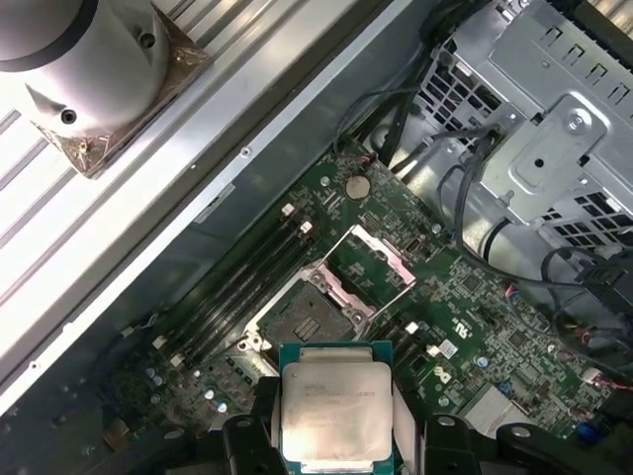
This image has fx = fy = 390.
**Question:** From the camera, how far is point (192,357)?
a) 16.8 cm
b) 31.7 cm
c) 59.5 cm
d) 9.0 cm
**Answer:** b) 31.7 cm

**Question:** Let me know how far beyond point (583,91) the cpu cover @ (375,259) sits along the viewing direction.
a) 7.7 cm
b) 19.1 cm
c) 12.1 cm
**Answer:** a) 7.7 cm

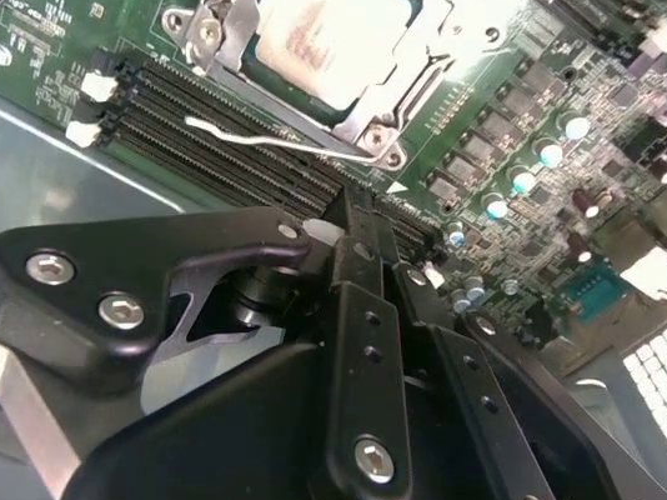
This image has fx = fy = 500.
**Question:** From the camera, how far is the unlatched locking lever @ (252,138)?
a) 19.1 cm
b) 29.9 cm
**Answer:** a) 19.1 cm

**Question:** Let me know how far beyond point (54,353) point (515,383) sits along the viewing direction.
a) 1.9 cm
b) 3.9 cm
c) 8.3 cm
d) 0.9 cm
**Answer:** b) 3.9 cm

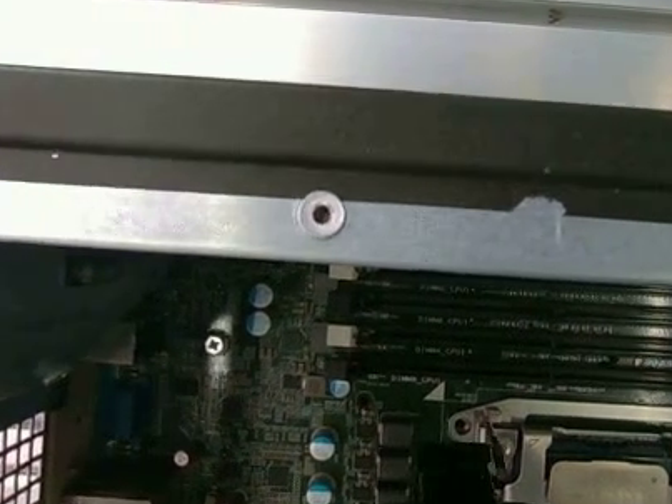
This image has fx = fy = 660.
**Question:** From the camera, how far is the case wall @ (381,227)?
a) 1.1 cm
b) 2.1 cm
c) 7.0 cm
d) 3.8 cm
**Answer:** c) 7.0 cm

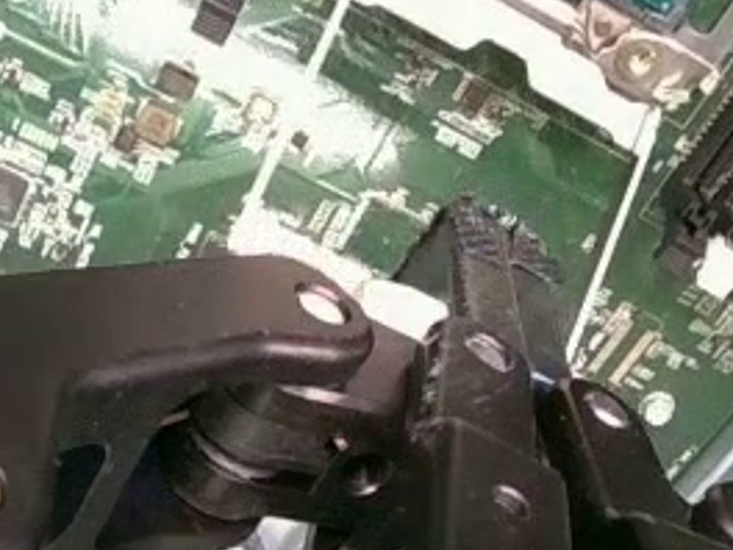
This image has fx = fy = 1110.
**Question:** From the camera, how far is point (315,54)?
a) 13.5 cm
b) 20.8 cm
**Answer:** b) 20.8 cm

